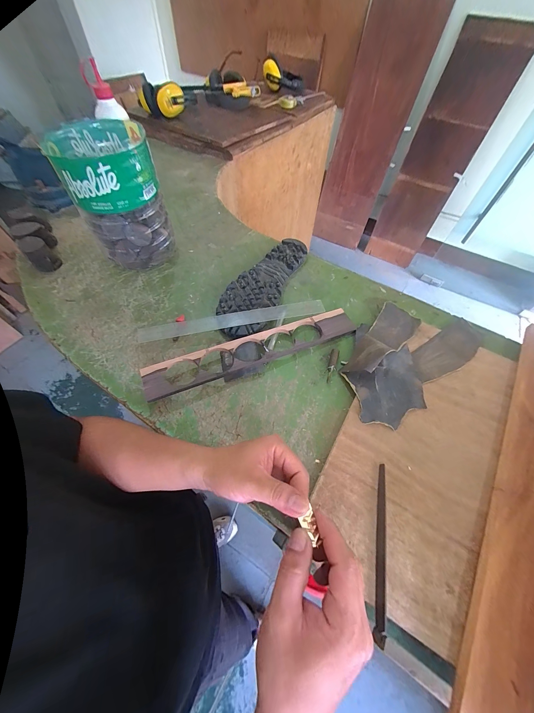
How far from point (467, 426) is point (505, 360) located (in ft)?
0.506

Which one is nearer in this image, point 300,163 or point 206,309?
point 206,309

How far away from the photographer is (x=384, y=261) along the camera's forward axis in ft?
7.245

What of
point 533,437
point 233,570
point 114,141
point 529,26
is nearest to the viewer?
point 533,437

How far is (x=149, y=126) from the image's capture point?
2.724ft

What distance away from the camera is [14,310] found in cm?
158.9

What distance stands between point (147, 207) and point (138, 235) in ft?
0.159

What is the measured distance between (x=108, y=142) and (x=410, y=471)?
2.224 feet

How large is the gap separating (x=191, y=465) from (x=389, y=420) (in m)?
0.258

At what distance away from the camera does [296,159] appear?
1124 mm

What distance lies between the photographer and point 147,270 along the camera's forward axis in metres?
0.502

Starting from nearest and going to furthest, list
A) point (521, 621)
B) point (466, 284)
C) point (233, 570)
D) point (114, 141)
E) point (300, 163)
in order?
point (521, 621) < point (114, 141) < point (233, 570) < point (300, 163) < point (466, 284)

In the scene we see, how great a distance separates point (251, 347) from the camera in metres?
0.408

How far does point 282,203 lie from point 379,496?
124.7 cm

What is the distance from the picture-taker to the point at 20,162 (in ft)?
1.762

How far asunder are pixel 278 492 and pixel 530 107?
2.226 meters

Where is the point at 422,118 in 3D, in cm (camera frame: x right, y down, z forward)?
(102.8, -157.2, 168.5)

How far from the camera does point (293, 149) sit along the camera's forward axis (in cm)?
105.9

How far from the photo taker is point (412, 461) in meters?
0.319

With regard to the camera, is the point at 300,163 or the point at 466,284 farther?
the point at 466,284

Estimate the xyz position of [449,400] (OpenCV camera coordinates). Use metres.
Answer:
(0.264, 0.064, 0.369)

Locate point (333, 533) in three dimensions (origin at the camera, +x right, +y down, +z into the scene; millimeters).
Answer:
(52, 138, 200)

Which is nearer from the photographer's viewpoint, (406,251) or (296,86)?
(296,86)
